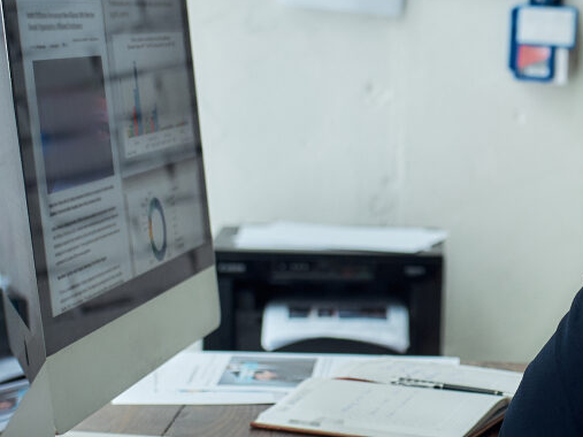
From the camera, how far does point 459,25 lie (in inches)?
103

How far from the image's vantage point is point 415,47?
2628mm

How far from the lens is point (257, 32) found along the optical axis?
2.67 m

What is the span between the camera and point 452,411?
1.50m

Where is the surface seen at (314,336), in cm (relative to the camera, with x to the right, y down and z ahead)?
(4, 21, 227)

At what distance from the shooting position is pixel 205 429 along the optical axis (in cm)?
149

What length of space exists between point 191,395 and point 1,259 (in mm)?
744

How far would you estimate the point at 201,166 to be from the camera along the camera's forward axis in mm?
1504

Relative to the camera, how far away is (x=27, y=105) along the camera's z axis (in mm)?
1087

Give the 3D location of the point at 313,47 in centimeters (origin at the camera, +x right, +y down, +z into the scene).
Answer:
(5, -36, 265)

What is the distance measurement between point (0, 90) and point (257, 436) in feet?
1.88

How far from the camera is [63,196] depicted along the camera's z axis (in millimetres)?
1146

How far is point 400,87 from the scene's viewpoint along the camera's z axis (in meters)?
2.64

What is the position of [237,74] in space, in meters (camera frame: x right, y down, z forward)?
(-0.11, -0.30, 2.68)
